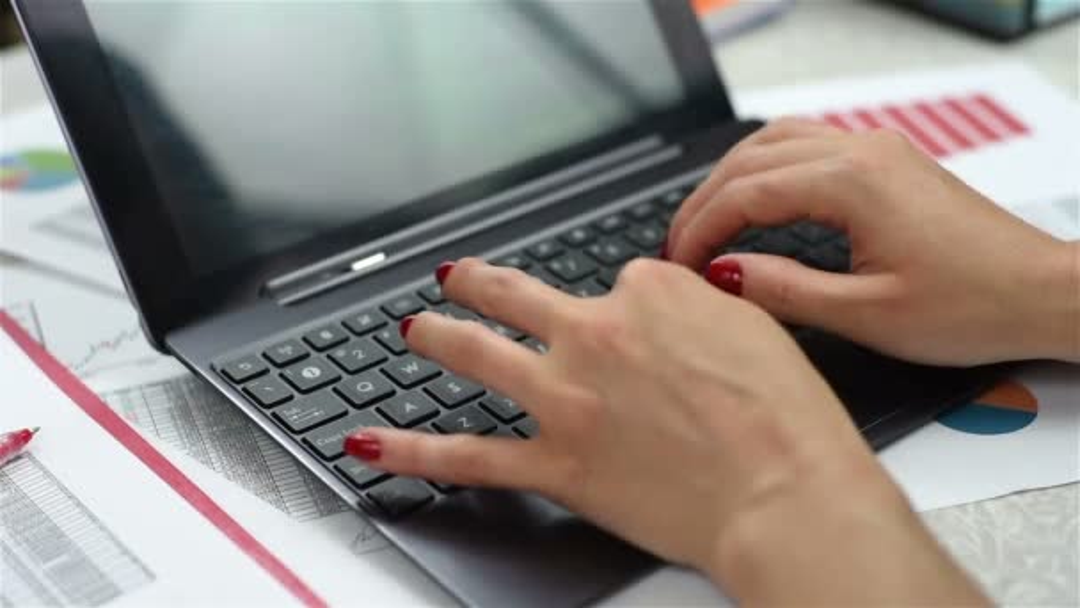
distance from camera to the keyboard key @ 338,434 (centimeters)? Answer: Approximately 65.3 centimetres
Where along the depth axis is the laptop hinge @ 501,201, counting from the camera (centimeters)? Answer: Approximately 78.1 centimetres
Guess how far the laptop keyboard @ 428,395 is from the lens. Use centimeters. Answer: Approximately 67.1 centimetres
